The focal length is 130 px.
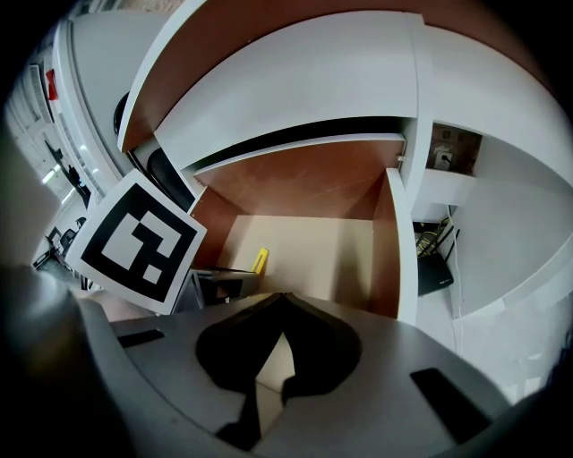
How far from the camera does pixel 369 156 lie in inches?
4.21

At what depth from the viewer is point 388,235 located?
10.8 centimetres

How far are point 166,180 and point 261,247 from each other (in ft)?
1.323

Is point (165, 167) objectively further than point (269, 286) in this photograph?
Yes

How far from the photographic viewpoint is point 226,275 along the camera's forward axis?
0.121 meters

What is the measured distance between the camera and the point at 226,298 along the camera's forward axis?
0.392 feet

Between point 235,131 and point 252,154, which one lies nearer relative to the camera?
point 235,131

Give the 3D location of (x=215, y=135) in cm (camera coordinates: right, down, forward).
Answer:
(-7.5, -9.8, 11.9)

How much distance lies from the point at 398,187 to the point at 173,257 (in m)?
0.178

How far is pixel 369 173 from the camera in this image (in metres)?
0.123

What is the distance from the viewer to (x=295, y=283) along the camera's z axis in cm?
18.4

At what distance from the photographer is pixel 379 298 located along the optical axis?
107 mm

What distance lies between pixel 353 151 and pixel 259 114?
9.0cm

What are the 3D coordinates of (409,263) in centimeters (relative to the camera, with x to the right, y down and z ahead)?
(8.5, 2.5, 7.2)

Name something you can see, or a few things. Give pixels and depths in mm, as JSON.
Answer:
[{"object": "drawer", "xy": [313, 242], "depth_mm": 204}]

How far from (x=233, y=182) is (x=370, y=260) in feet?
0.755

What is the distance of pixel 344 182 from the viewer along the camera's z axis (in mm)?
144
